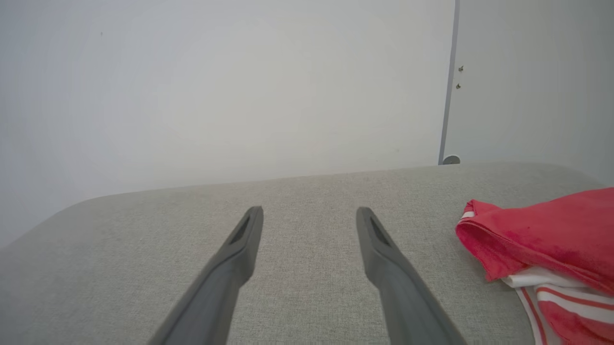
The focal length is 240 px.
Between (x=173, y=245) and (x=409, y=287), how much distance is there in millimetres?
334

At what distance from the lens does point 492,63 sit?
51.1 centimetres

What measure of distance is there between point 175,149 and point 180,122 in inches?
3.58

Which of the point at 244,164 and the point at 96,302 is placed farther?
the point at 244,164

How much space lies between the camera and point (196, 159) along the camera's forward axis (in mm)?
700

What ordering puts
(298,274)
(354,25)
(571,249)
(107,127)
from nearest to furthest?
1. (571,249)
2. (298,274)
3. (354,25)
4. (107,127)

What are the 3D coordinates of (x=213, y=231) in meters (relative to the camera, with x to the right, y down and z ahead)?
(-0.131, 0.083, 0.330)

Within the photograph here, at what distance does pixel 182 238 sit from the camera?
0.33m

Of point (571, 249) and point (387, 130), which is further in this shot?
point (387, 130)

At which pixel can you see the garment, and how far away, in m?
(547, 244), 0.178 m

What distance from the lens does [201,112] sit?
0.62 metres

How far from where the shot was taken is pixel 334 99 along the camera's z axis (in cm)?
57.0

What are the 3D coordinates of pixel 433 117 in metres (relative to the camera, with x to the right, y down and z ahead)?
(0.299, -0.130, 0.561)

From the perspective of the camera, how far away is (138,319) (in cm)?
23.2

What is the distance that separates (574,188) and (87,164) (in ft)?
3.88

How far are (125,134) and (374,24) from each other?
73.1 centimetres

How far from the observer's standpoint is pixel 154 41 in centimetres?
54.0

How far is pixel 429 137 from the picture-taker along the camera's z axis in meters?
0.59
